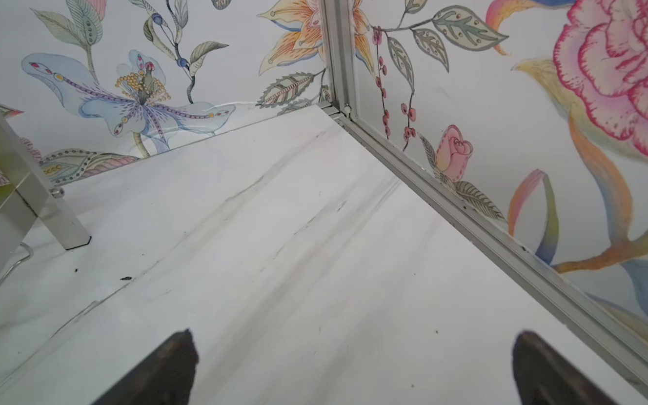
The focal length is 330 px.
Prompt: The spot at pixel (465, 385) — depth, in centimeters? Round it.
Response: It's about 19 centimeters away.

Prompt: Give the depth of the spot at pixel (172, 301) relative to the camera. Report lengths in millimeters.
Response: Its depth is about 270 millimeters.

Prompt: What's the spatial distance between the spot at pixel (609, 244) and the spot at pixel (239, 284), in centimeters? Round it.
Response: Estimated: 28 centimeters.

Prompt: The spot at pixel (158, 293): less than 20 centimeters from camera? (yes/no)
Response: No

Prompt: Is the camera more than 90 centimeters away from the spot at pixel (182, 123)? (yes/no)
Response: No

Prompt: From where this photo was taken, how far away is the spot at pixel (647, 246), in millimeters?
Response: Maybe 210 millimeters.

